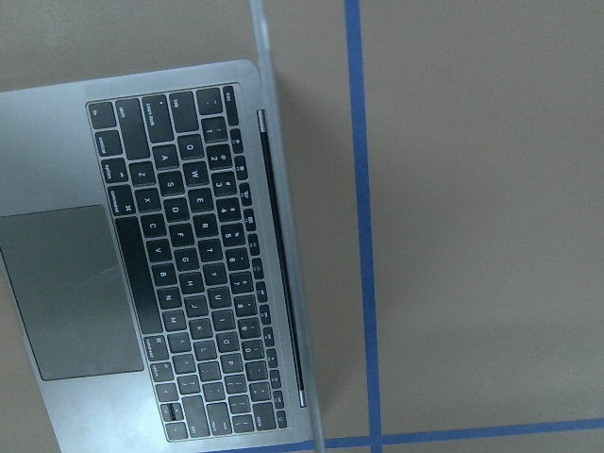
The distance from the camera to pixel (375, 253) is 33.0cm.
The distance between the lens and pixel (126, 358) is 33.3cm.
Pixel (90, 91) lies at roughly 28.9cm from the camera.
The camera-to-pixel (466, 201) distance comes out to 31.8cm.
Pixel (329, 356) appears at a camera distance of 35.1cm.
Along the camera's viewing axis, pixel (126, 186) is 29.8cm out.
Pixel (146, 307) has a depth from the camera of 32.1cm.
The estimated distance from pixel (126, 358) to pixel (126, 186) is 13.3cm.
